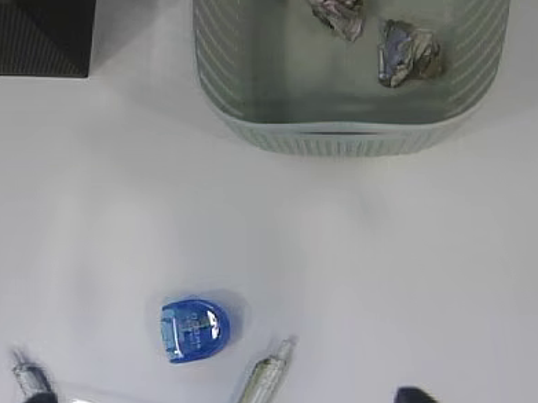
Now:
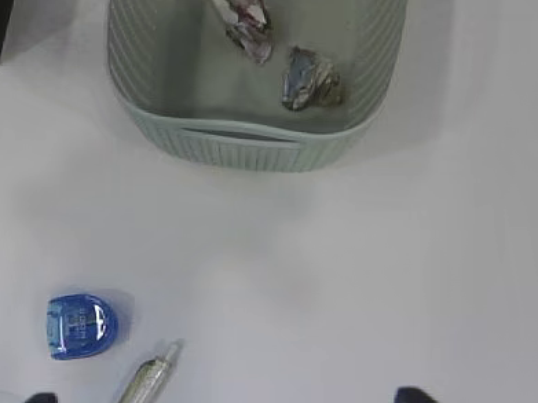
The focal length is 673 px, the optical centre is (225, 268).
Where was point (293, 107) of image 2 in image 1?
[391, 85]
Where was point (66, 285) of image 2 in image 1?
[176, 289]
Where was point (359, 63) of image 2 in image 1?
[461, 28]
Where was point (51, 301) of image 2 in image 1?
[163, 308]
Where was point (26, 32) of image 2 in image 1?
[111, 37]
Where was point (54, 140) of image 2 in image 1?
[149, 146]
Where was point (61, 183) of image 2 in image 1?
[160, 188]
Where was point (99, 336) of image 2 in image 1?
[213, 338]
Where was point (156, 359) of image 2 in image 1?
[270, 358]
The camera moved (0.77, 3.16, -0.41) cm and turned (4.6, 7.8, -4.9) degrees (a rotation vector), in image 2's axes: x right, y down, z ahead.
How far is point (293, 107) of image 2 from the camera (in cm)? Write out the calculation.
Match in image 1: (391, 85)
Lens distortion: small
With the camera's turn undone = (391, 85) rotated by (-4.6, -7.8, 4.9) degrees = (306, 156)
Shift in y = 156 - 107 = 49 px
Pixels from centre = 156 - 268 = -112 px
Depth = (focal length * move down - pixels from centre * move ahead) / shift = (673 * 3.16 - (-112) * (-0.41)) / 49 = (2126.68 - 45.92) / 49 = 2080.76 / 49 = 42.5 cm
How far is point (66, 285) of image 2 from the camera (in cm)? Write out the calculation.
Match in image 1: (176, 289)
Lens distortion: small
With the camera's turn undone = (176, 289) rotated by (-4.6, -7.8, 4.9) degrees = (78, 336)
Shift in y = 336 - 285 = 51 px
Pixels from centre = 336 - 268 = 68 px
Depth = (focal length * move down - pixels from centre * move ahead) / shift = (673 * 3.16 - 68 * (-0.41)) / 51 = (2126.68 - (-27.88)) / 51 = 2154.56 / 51 = 42.2 cm
